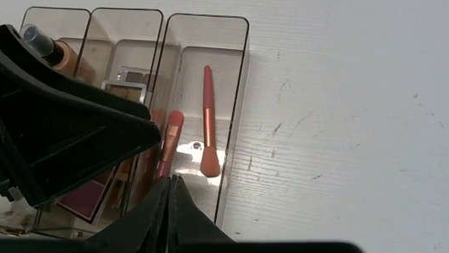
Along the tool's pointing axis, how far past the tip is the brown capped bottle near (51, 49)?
19.2 centimetres

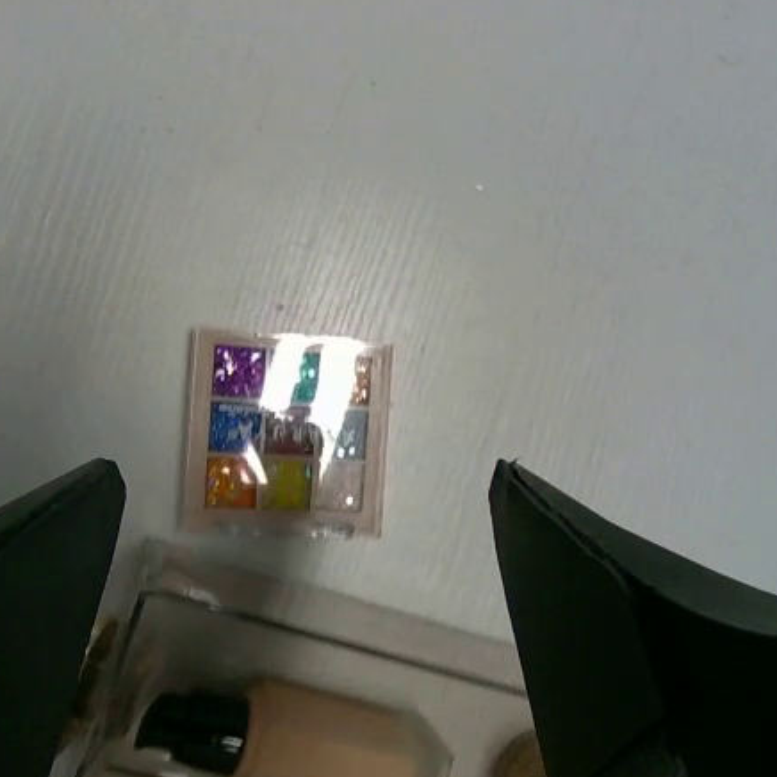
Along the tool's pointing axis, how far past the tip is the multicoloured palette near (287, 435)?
6.5 centimetres

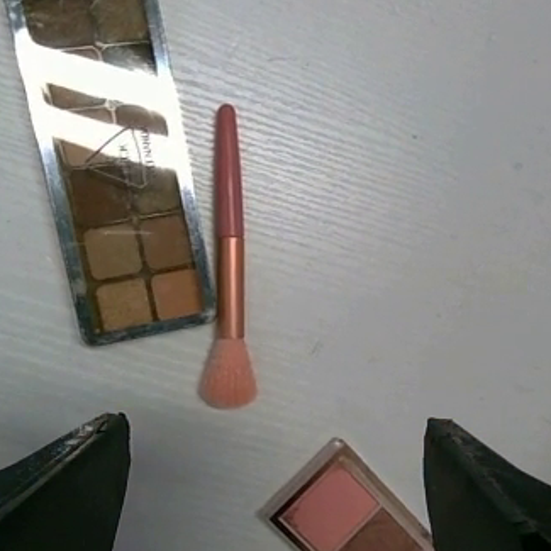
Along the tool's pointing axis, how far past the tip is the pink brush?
11.2 centimetres

